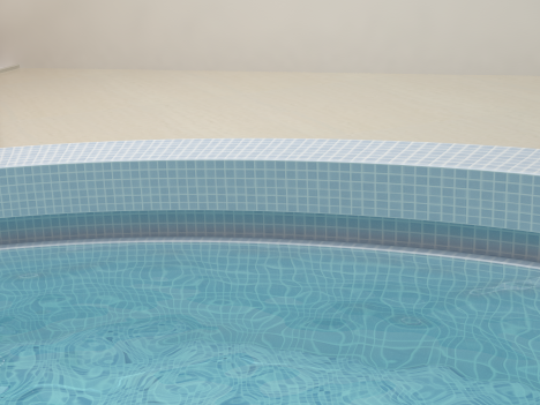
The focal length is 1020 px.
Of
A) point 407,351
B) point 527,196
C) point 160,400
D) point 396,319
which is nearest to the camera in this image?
point 160,400

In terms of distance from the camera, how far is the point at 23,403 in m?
2.71

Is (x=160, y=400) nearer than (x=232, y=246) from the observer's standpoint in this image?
Yes

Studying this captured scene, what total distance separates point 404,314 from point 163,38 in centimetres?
383

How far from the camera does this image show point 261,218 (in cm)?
402

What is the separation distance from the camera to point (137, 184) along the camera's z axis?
395 centimetres

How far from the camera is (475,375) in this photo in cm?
278

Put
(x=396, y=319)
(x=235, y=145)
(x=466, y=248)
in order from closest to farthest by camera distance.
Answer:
(x=396, y=319) → (x=466, y=248) → (x=235, y=145)

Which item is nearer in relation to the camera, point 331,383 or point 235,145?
point 331,383

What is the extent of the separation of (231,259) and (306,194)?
1.21 ft

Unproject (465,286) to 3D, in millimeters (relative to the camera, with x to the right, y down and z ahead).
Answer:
(648, 281, 3426)

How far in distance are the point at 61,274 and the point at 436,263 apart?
4.44 ft

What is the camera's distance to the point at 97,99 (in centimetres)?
571

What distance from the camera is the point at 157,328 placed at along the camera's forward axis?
3177mm

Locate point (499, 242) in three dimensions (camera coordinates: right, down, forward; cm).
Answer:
(82, 15, 371)

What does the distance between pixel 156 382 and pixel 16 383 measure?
398 millimetres

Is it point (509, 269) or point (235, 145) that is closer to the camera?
point (509, 269)

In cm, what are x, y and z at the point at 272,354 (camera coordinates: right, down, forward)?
(1, 44, 296)

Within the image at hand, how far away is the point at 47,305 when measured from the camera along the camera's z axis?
134 inches

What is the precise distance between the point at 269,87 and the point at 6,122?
1512 millimetres

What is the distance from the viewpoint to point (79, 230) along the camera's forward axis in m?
4.11

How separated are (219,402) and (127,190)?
1.47 m

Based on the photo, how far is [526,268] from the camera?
141 inches
